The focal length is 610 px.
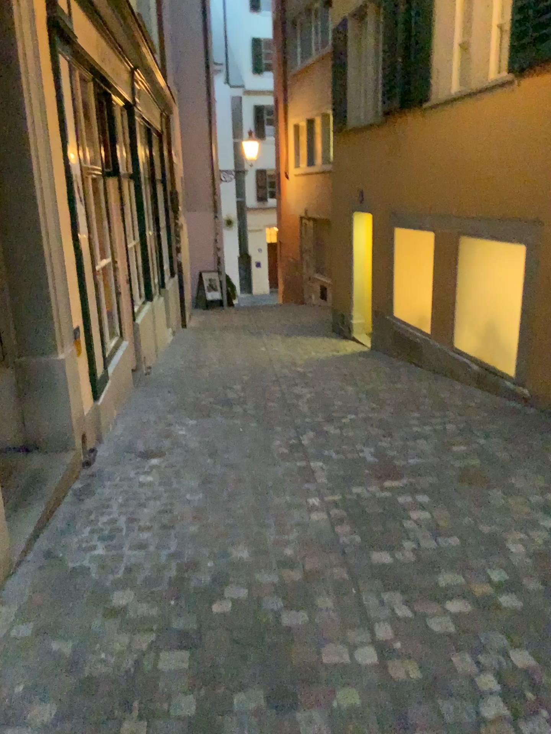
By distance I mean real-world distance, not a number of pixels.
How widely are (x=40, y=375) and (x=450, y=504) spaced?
7.92ft

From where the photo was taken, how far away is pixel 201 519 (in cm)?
302

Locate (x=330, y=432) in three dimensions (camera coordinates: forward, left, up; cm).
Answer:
(441, -40, -54)

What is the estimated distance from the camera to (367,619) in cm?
219

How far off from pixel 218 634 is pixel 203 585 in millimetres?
317

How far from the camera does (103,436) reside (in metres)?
4.38

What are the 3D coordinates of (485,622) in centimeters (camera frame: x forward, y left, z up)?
(219, -76, -95)

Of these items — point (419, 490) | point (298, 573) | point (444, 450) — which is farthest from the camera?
point (444, 450)

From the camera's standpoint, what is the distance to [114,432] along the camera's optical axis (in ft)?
14.5

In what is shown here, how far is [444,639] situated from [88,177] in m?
3.63

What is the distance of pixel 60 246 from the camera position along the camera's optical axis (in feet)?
12.1

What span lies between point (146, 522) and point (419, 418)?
2.41m

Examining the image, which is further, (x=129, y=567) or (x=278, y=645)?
(x=129, y=567)

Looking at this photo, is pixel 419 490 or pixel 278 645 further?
pixel 419 490

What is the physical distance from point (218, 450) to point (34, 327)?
142 centimetres

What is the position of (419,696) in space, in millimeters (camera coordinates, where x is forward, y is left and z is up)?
(1845, -439, -1027)

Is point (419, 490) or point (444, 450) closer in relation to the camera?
point (419, 490)

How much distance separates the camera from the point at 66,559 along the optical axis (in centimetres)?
261

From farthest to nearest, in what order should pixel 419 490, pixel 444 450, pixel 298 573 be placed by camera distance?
pixel 444 450 > pixel 419 490 > pixel 298 573

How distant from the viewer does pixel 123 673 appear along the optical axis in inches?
74.6

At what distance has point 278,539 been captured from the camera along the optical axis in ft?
9.10

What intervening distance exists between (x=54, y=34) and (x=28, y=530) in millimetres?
2888

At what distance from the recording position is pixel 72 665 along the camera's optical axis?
1.93 m
